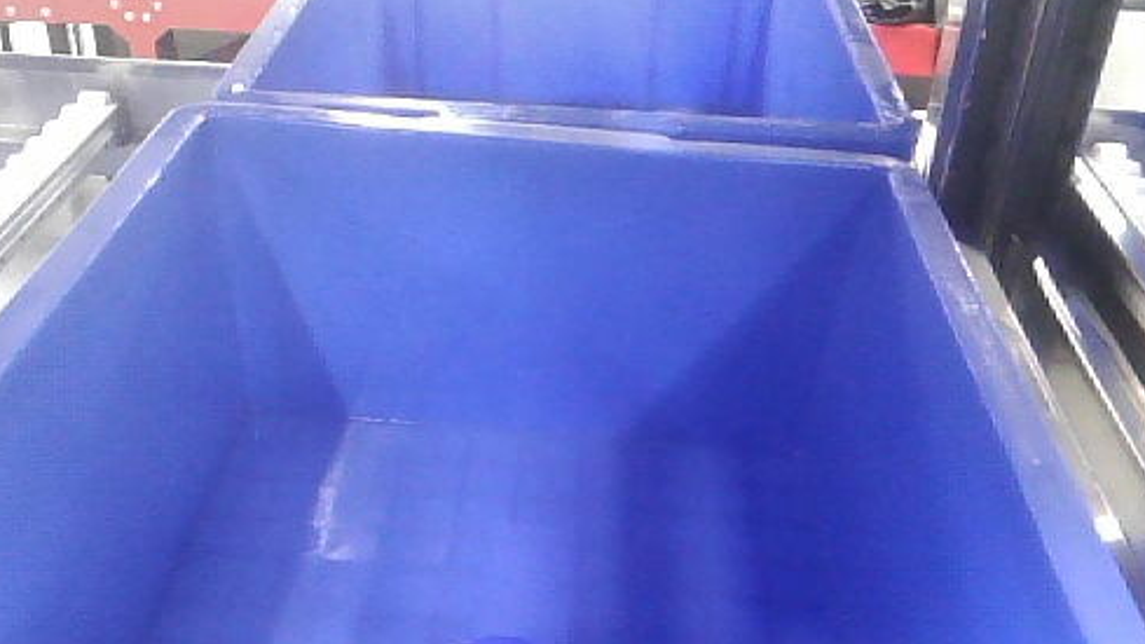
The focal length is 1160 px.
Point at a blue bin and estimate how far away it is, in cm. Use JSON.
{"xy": [755, 55], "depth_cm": 94.5}
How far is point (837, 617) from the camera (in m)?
0.53
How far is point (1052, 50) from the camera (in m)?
0.81
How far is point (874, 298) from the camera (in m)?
0.53
